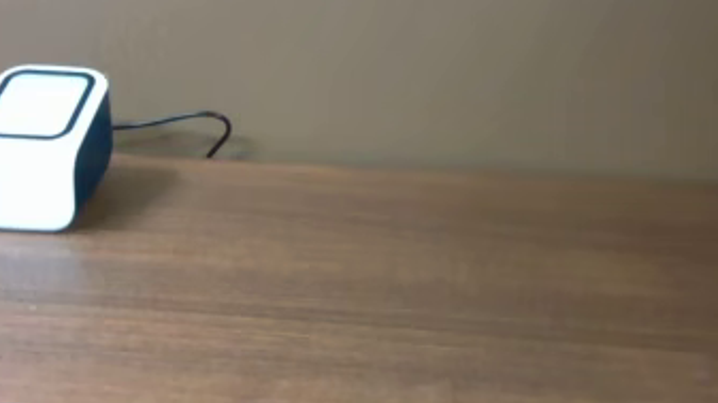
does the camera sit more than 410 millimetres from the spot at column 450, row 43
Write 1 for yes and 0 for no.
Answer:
1
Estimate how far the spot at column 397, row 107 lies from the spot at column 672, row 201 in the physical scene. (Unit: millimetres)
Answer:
255
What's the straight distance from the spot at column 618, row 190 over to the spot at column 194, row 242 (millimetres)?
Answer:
369
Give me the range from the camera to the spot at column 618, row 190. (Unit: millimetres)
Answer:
611
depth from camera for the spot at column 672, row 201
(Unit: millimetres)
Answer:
599
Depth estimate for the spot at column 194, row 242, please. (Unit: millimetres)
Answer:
500
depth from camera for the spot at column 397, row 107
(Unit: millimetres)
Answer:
613
